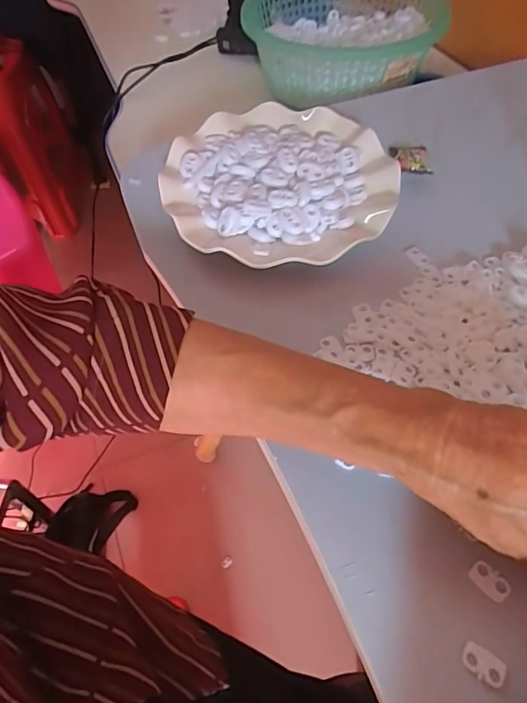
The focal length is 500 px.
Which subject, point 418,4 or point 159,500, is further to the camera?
point 159,500

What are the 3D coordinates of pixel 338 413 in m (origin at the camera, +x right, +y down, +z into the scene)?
(0.034, 0.028, 0.226)

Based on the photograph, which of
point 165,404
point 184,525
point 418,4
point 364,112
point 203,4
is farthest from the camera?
point 184,525

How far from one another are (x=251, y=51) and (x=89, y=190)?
1.17 m

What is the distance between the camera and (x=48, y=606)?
1.078 ft

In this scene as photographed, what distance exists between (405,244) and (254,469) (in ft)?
2.31

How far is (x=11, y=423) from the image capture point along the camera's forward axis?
0.764ft

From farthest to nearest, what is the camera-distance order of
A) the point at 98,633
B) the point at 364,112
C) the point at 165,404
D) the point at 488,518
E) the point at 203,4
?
1. the point at 203,4
2. the point at 364,112
3. the point at 98,633
4. the point at 165,404
5. the point at 488,518

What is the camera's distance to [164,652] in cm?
35.1

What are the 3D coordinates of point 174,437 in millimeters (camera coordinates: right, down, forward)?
(-192, 183, 1070)

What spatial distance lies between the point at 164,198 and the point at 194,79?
411 millimetres

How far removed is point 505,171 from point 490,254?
0.330 ft

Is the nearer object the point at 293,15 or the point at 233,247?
the point at 233,247

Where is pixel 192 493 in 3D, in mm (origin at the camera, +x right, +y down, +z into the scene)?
(-144, 285, 1012)

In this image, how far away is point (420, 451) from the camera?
0.21 metres

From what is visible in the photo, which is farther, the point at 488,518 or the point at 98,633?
the point at 98,633

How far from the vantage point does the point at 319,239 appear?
1.177 feet

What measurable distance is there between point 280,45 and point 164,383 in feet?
1.50

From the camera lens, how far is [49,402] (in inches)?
9.35

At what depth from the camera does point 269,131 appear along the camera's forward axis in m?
0.40

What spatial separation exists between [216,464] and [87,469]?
26.5 centimetres

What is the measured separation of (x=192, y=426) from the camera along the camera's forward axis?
26.8 cm

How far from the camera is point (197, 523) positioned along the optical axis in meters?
0.98
